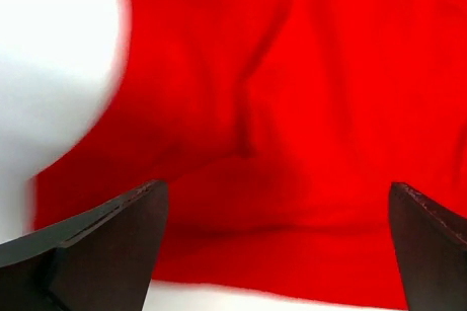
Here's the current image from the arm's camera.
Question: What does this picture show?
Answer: A wrinkled piece of bright red fabric lies on a white surface, with two dark gripper fingers reaching in from the lower corners.

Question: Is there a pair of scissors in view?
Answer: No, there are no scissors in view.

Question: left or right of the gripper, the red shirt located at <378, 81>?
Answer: I'm going with right.

